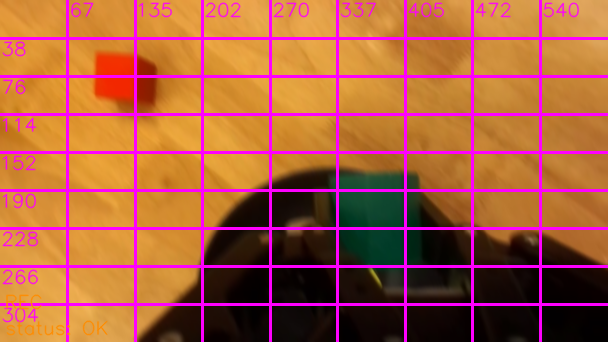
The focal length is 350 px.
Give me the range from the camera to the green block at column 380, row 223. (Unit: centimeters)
around 13.8cm

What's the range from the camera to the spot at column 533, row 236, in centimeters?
around 11.8cm

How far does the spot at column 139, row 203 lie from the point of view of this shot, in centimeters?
around 29.4cm

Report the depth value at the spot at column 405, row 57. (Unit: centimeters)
around 26.9cm

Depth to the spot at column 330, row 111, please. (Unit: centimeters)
around 27.6cm

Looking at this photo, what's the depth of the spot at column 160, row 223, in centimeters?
around 29.3cm

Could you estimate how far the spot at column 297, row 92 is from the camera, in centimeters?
around 27.7cm

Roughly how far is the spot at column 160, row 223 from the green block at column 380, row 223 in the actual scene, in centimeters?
around 21.9cm

